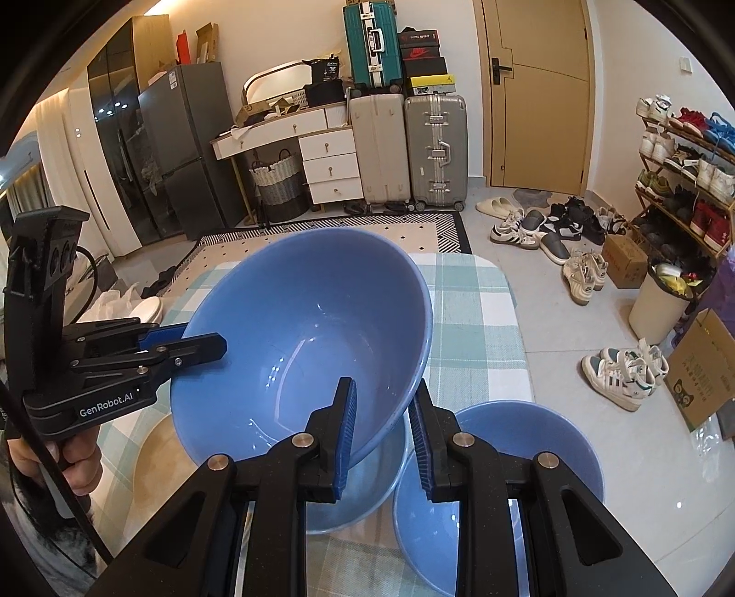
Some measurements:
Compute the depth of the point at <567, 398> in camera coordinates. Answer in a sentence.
The point at <567, 398> lies at roughly 80.2 centimeters from the camera.
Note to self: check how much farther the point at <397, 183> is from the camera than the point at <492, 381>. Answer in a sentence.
Taking the point at <492, 381> as the reference, the point at <397, 183> is farther away by 139.5 centimeters.
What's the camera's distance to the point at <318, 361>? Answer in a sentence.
From the lens, the point at <318, 361> is about 20.5 centimeters away.
